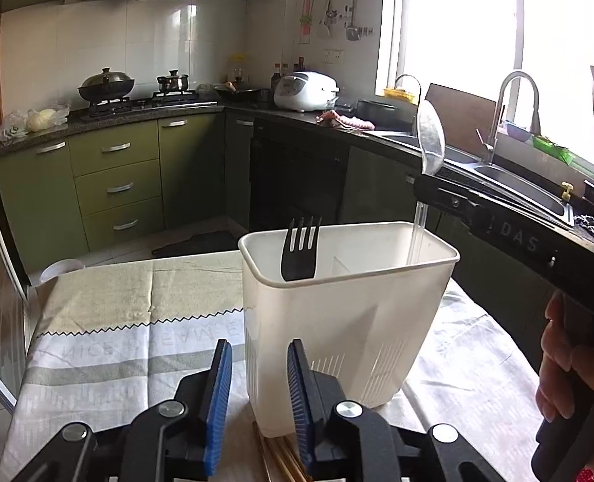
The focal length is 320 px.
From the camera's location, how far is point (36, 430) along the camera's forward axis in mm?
171

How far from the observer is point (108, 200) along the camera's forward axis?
1.44m

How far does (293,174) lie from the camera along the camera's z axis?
1.38 m

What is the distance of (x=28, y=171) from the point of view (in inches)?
41.49

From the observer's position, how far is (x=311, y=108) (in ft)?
4.90

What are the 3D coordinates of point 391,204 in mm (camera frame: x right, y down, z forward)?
(325, -130, 1047)

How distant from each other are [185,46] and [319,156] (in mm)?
1424

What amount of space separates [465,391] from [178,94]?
76.76 inches

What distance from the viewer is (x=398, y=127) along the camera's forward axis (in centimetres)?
145.3

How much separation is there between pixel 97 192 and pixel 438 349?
1.61 m

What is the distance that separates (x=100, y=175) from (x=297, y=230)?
5.023ft

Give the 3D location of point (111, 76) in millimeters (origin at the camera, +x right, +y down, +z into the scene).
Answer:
(-932, -905, 1290)

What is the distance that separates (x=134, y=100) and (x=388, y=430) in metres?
2.10

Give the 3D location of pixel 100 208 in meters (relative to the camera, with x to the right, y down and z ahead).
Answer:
(-1.014, -0.193, 1.418)

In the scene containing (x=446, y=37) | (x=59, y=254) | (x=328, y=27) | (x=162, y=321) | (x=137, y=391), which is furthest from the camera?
(x=328, y=27)

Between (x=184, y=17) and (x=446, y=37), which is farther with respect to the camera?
(x=184, y=17)

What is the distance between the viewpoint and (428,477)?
0.183ft

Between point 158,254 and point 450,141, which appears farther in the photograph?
point 158,254

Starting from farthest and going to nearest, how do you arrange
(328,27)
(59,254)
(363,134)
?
(328,27)
(59,254)
(363,134)

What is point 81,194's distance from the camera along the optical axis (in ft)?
4.30

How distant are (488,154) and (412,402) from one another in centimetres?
114.9

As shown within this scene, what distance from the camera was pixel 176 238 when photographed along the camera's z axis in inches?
71.42

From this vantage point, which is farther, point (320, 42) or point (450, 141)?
point (320, 42)
